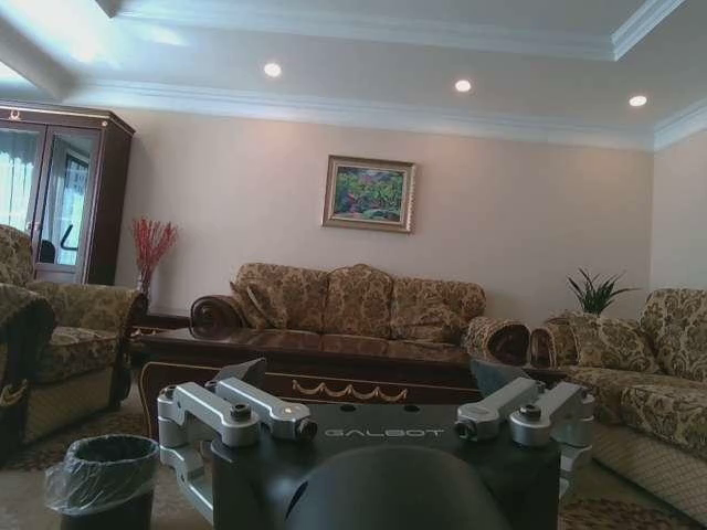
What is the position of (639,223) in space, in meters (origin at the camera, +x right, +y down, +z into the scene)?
(2.522, -0.394, 3.699)

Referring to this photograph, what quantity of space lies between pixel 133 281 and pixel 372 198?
6.969ft

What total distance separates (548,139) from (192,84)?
10.223 feet

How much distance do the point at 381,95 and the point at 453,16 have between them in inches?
38.64

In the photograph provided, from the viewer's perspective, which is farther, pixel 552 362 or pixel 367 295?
pixel 367 295

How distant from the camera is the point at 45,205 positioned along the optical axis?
3.283 meters

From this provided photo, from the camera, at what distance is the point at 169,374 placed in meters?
1.621

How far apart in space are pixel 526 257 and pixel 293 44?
8.177 ft

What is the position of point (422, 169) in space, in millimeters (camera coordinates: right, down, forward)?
(645, -860, 3725)

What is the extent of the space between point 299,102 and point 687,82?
9.553 feet

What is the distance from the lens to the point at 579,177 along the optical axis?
146.79 inches

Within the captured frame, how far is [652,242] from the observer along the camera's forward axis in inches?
144.80

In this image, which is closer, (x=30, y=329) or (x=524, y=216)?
(x=30, y=329)

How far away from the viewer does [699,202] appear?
322.2cm

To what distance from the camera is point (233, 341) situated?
167.8 centimetres

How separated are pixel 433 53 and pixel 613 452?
2571 mm

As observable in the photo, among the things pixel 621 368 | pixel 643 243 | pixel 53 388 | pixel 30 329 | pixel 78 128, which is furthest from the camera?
pixel 643 243

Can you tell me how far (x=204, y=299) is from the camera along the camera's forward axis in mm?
2738

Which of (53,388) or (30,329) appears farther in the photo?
(53,388)

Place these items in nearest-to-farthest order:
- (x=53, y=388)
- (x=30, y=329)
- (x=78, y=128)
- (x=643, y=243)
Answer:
(x=30, y=329), (x=53, y=388), (x=78, y=128), (x=643, y=243)

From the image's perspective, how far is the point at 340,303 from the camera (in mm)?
3334

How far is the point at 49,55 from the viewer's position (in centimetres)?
337.5

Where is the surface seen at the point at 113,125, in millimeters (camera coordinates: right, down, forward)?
(-1854, -1138, 3383)
